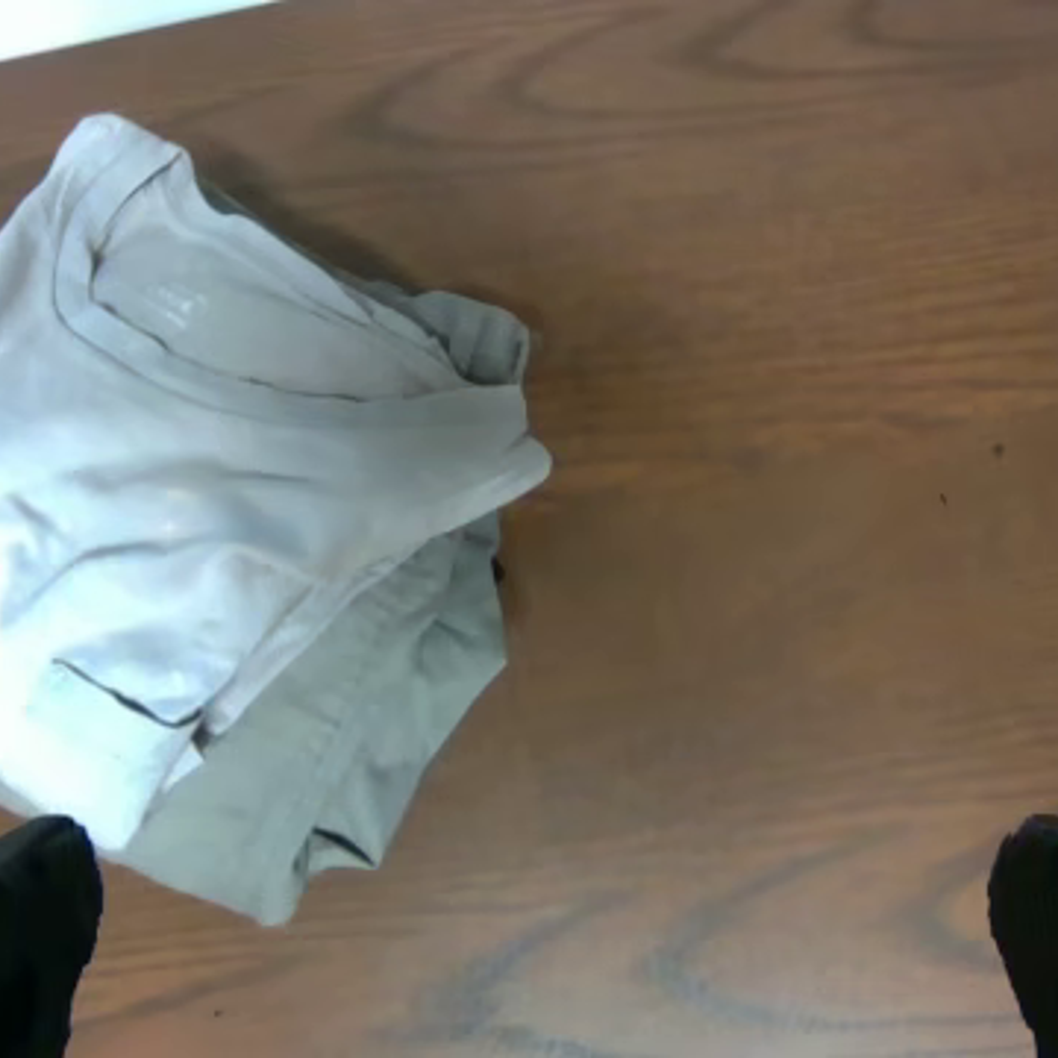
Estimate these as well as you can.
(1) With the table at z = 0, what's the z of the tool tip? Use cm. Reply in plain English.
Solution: I'd estimate 35 cm.
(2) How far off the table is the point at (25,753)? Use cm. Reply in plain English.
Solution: Its height is 16 cm.
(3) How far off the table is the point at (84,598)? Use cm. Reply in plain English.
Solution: Its height is 17 cm.
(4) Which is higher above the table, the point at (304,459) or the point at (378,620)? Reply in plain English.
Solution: It's the point at (304,459).
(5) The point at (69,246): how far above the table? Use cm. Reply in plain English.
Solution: Its height is 14 cm.
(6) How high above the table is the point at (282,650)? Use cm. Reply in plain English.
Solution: It's 13 cm up.
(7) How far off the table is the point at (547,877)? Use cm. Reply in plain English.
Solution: It's 0 cm up.
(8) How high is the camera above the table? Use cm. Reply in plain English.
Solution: It's 45 cm up.
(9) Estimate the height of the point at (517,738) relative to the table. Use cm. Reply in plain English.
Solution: It's 0 cm up.
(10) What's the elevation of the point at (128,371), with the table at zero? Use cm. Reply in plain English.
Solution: It's 17 cm up.
